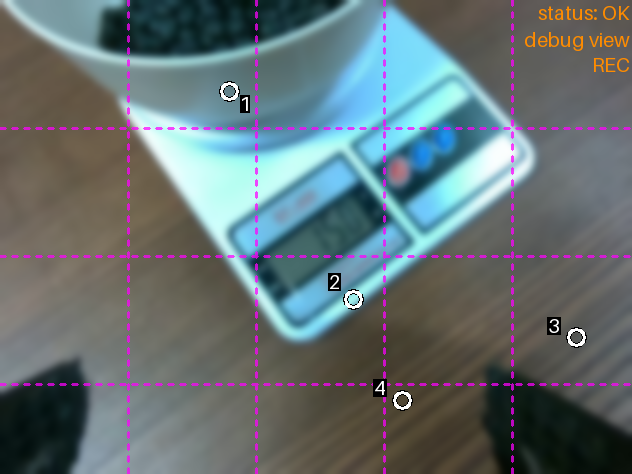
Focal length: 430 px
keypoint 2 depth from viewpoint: 0.191 m.
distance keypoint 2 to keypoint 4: 0.051 m.
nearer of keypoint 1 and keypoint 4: Keypoint 1.
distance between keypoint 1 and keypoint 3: 0.186 m.
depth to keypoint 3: 0.201 m.
